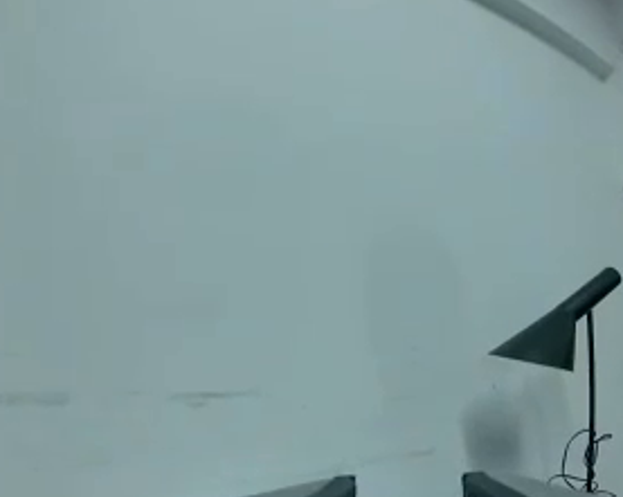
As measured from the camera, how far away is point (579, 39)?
909 millimetres

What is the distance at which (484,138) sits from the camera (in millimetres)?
759

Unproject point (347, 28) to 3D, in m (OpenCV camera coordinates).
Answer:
(0.059, -0.504, 0.734)

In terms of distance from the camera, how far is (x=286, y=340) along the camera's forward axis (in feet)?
1.84

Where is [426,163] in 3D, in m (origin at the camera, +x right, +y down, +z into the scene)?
(0.236, -0.189, 0.701)

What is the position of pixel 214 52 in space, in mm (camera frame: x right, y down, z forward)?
(-197, -377, 649)

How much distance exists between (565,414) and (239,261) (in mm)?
869

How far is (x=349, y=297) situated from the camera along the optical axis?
0.60 metres

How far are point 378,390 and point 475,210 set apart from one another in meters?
0.45

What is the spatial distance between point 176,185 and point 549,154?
929mm

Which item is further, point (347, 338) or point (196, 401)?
point (347, 338)

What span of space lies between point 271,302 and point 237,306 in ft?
0.18

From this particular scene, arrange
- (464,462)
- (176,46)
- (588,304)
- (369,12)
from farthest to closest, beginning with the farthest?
(369,12)
(176,46)
(464,462)
(588,304)

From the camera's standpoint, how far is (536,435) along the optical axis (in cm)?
61.3

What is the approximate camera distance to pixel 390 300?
615 millimetres

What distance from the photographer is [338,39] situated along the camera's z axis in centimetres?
72.0

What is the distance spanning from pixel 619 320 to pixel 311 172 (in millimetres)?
1013

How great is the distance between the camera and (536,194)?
30.18 inches

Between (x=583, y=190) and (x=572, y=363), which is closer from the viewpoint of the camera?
(x=572, y=363)

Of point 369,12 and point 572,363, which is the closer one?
point 572,363

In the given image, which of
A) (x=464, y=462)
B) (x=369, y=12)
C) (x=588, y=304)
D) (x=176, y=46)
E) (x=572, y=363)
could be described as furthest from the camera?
(x=369, y=12)

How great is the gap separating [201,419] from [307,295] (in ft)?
0.87

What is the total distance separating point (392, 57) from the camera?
74.4 cm
